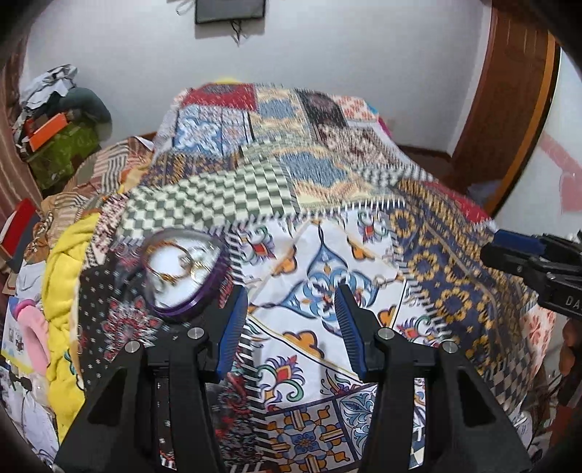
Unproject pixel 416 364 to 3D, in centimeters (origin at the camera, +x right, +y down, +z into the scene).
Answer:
(4.4, 4.6, 6.0)

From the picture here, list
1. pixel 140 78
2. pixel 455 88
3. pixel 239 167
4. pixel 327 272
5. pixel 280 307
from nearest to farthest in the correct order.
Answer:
pixel 280 307, pixel 327 272, pixel 239 167, pixel 140 78, pixel 455 88

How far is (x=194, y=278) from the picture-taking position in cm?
20.1

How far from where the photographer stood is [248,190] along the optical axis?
287mm

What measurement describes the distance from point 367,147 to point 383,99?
1.188 m

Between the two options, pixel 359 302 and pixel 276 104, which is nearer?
pixel 359 302

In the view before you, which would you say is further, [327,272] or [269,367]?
[327,272]

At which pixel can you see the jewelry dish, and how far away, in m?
(183, 275), 0.200 m

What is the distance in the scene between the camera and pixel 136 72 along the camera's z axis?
2.829ft

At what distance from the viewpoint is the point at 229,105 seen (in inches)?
22.60

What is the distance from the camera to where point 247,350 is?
0.577ft

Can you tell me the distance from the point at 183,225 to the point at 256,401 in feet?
0.723

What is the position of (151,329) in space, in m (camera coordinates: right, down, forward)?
(-0.141, 0.096, 0.178)

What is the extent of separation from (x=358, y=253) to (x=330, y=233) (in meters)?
0.042

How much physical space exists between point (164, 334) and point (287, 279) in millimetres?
141

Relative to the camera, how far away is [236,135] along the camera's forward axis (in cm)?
54.3

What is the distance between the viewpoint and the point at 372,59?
111.3 centimetres

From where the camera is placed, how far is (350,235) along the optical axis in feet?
0.858
